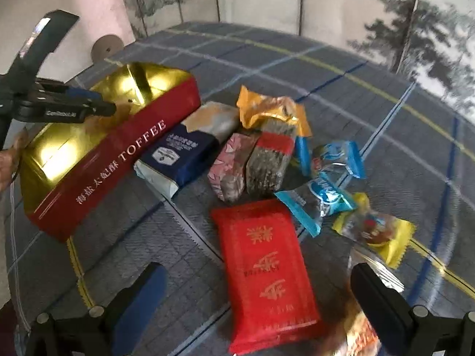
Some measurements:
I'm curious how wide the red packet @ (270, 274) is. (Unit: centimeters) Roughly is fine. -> about 6 centimeters
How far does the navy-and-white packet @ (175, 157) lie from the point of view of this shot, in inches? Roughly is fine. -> about 8 inches
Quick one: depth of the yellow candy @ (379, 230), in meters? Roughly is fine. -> about 0.15 meters
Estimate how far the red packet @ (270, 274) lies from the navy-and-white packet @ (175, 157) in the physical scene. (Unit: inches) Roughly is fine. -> about 5 inches
